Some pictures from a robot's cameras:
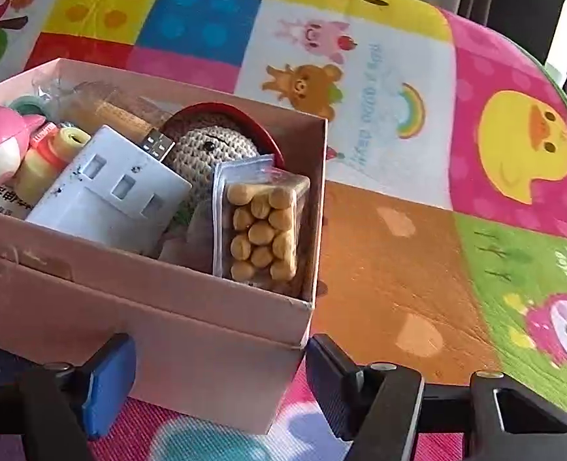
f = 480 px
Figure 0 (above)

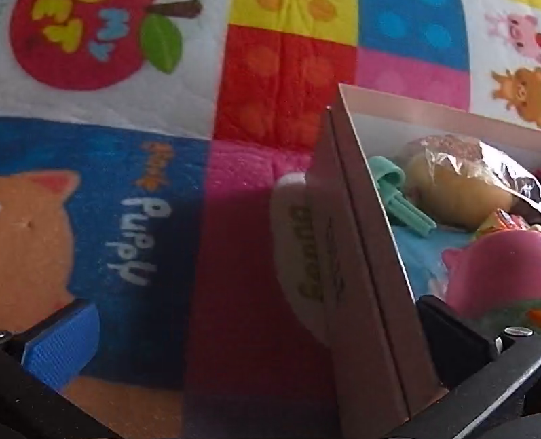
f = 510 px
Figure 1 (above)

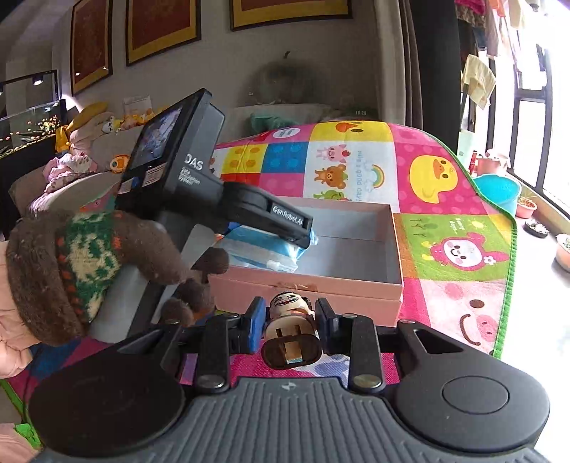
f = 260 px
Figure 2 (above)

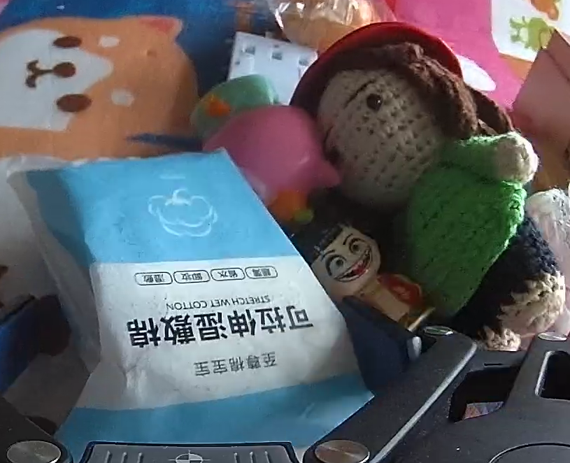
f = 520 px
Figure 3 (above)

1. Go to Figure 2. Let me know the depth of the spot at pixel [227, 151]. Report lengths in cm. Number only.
63.7
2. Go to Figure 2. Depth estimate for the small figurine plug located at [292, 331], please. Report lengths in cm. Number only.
11.5
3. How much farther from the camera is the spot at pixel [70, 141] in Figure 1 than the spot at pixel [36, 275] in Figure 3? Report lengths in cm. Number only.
13.7
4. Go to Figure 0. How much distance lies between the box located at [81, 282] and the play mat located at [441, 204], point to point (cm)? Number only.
32.6
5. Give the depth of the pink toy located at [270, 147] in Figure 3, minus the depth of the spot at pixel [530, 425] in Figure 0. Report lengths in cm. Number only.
10.7
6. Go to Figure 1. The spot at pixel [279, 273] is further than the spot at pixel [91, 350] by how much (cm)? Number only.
11.4
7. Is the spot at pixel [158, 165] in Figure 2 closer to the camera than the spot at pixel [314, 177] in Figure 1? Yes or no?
yes
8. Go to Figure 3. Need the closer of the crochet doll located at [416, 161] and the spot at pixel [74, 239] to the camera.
spot at pixel [74, 239]
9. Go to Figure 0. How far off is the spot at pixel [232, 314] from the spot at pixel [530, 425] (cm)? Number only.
8.4
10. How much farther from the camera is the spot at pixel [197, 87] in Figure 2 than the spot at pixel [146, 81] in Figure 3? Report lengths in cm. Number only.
114.4
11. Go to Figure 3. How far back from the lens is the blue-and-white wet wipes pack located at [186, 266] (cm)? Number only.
12.5
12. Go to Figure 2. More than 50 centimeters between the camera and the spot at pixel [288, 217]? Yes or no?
no
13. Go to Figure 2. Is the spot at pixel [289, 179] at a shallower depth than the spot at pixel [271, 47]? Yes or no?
yes
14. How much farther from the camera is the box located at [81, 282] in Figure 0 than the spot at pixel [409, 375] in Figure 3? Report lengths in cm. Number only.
4.7
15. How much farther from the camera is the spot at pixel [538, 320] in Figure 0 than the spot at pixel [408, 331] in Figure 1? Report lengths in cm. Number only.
16.3
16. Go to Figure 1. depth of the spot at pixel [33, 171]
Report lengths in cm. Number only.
26.8
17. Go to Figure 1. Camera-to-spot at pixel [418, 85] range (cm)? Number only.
37.5
